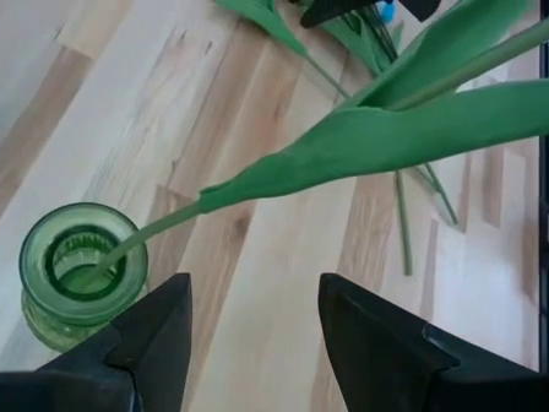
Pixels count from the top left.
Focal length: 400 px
The horizontal offset in the image from the tool tip to the green vase at (75, 234) is 71 millimeters to the left.
The distance from the camera to the green vase at (75, 234) is 165 millimeters.
